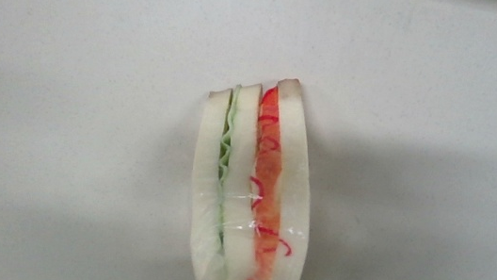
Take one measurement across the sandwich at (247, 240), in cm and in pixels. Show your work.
Real span ≈ 4.3 cm
Edges: (190, 240), (308, 242)
Apparent span = √((308 − 190)² + (242 − 240)²) = 118 px
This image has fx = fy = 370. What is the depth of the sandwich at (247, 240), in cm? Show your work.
Distance from the camera = focal length × real span ÷ apparent span = 370 × 4.3 ÷ 118 = 13.5 cm
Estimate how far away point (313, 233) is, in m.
0.21
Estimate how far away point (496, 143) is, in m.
0.19
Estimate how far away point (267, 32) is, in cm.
18.0
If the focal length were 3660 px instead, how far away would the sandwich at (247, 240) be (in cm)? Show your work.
Distance from the camera = focal length × real span ÷ apparent span = 3660 × 4.3 ÷ 118 = 133.4 cm
